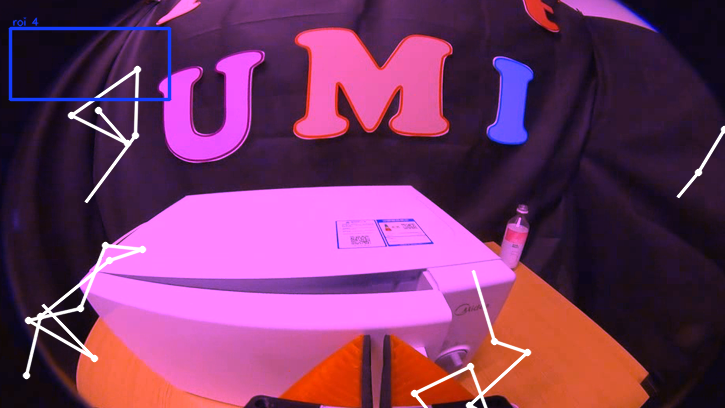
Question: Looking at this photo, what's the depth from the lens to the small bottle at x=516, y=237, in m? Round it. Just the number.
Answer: 0.45

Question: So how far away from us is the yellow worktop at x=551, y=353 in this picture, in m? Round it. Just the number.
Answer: 0.24

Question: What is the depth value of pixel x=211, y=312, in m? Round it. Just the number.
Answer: 0.11

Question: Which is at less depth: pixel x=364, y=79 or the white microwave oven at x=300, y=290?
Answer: white microwave oven at x=300, y=290

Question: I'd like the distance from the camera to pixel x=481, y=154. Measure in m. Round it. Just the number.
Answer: 0.56

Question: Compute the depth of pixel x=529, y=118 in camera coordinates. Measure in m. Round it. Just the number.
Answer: 0.53

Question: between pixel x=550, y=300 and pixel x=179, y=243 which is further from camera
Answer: pixel x=550, y=300

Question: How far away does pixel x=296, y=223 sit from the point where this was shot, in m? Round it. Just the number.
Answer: 0.22

